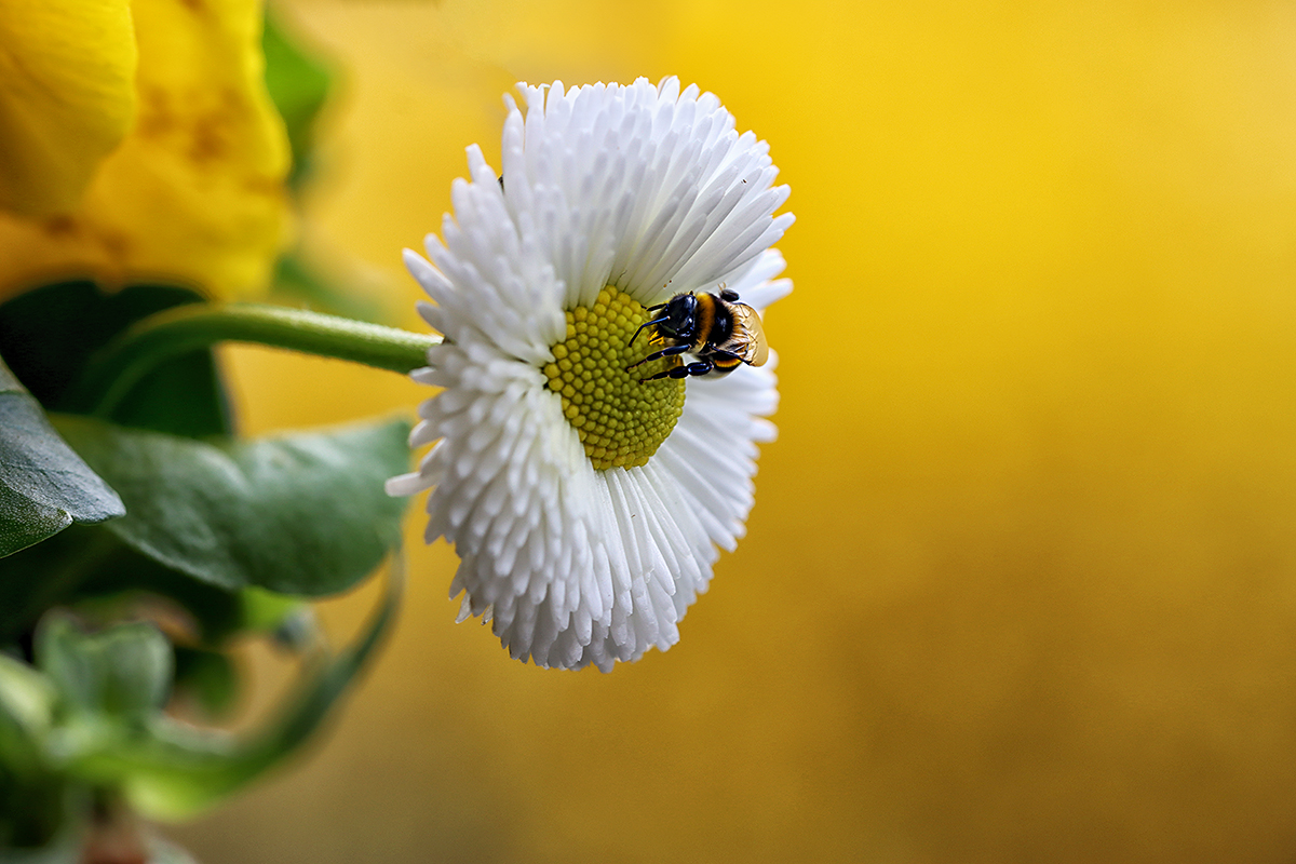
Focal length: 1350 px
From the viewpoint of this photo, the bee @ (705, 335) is 10.4cm away.
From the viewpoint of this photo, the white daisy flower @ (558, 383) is 9.8cm away.
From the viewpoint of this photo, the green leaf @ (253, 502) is 12.5cm away.
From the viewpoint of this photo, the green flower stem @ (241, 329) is 11.1cm away.
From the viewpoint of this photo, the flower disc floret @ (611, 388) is 9.9cm away.
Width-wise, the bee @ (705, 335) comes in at 0.6cm.
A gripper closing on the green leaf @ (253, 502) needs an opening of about 1.4cm.
